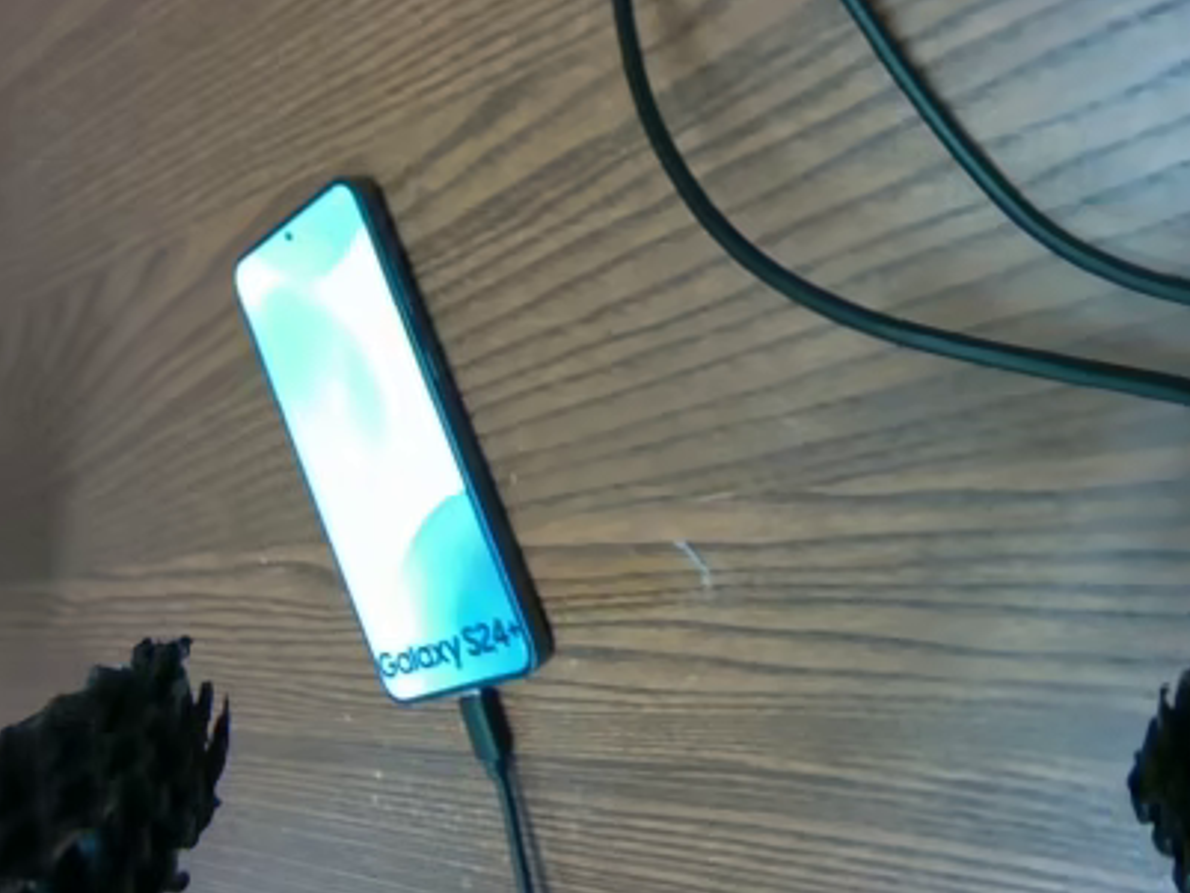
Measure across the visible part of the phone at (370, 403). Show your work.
True size ≈ 15.7 cm
Edges: (298, 211), (476, 686)
Size in pixels = √((476 − 298)² + (686 − 211)²) = 507 px
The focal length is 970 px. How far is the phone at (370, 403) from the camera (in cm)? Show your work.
Distance from the camera = focal length × true size ÷ size in pixels = 970 × 15.7 ÷ 507 = 30.0 cm
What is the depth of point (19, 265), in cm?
42.0
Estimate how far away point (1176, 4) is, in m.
0.178
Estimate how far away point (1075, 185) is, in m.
0.192
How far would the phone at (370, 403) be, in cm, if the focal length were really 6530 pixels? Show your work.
Distance from the camera = focal length × true size ÷ size in pixels = 6530 × 15.7 ÷ 507 = 202.2 cm
